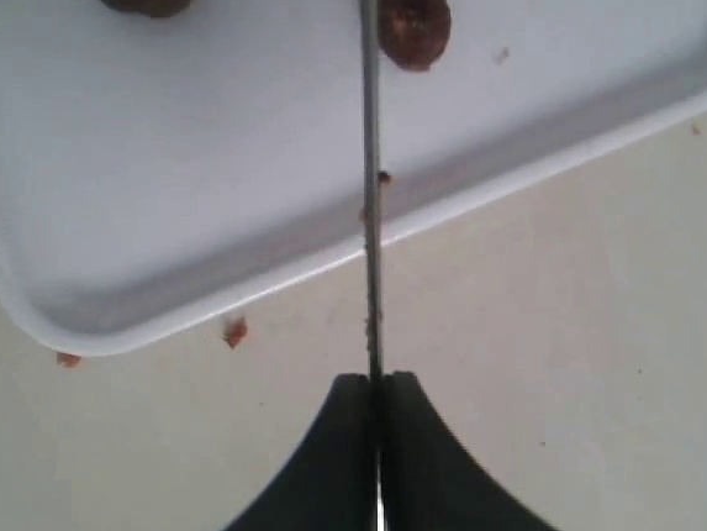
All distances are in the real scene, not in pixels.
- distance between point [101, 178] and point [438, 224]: 4.2 inches
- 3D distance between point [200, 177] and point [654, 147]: 5.9 inches
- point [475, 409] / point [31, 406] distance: 5.5 inches
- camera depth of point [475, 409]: 7.8 inches
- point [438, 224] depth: 7.8 inches
